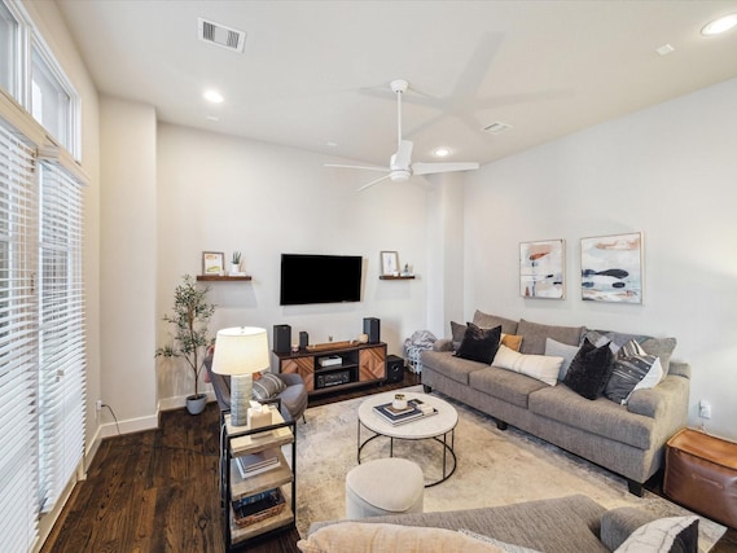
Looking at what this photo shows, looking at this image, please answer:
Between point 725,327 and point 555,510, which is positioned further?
point 725,327

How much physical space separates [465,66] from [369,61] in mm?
755

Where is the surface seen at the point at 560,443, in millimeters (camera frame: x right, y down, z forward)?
(1629, 1413, 2693)

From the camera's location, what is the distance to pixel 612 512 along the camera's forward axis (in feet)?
4.14

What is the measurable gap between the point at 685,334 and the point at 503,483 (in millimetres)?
2198

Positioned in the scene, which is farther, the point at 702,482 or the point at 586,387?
the point at 586,387

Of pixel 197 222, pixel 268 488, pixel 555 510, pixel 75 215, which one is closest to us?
pixel 555 510

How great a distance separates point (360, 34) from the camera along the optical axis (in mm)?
2238

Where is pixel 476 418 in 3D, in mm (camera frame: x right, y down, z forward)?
(1151, 1513, 3417)

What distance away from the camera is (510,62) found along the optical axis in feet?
8.12

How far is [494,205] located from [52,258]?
475cm

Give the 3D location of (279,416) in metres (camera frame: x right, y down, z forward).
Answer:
(-0.57, 0.90, 2.13)

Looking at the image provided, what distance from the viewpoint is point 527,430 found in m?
2.95

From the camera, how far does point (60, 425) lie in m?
2.14

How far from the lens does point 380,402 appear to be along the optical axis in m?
2.84

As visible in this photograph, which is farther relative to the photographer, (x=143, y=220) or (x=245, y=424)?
(x=143, y=220)

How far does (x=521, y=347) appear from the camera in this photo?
12.3 ft

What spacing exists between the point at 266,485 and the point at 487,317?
3.39 meters

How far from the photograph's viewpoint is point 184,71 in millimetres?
2712

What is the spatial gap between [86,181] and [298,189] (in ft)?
7.47

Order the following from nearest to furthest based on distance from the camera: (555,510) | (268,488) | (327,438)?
1. (555,510)
2. (268,488)
3. (327,438)

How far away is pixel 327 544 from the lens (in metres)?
0.75

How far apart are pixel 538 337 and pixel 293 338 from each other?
302 centimetres
